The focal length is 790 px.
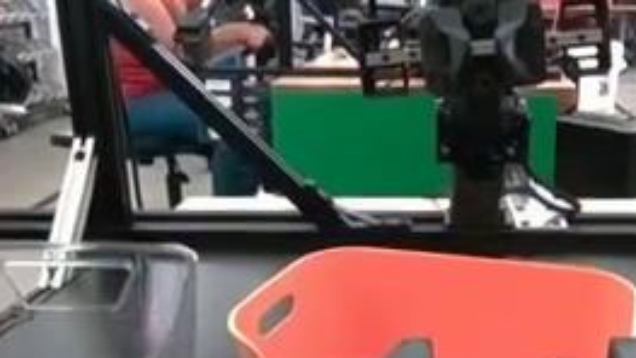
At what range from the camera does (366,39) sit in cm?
59.6

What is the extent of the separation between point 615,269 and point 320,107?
1.406 metres

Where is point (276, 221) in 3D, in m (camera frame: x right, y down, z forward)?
(-0.039, 0.045, 0.823)

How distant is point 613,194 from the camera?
262.4 centimetres

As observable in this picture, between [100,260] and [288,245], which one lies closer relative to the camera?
[100,260]

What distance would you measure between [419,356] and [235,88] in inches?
85.45

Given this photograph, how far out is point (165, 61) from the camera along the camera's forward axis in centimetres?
77.2

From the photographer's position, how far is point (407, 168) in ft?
6.478

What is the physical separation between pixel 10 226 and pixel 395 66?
478 mm

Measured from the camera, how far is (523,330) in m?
0.465

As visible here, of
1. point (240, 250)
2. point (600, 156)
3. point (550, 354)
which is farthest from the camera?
point (600, 156)

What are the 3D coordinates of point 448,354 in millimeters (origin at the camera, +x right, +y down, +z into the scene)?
(82, 109, 476)

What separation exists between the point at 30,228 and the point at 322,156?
1246 mm

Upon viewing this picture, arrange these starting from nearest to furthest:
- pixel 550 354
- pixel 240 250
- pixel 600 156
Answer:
pixel 550 354 → pixel 240 250 → pixel 600 156

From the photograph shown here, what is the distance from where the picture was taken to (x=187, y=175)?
9.417 feet

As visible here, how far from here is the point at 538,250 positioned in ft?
2.397

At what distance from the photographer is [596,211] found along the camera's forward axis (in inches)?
31.36

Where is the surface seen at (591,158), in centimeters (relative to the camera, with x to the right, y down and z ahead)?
(97.5, -7.7, 270.3)

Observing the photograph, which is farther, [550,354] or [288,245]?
[288,245]

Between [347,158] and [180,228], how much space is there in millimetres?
1241

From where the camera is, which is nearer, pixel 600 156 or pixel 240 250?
pixel 240 250

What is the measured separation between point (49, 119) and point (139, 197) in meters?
4.779

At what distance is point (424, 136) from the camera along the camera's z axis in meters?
1.947
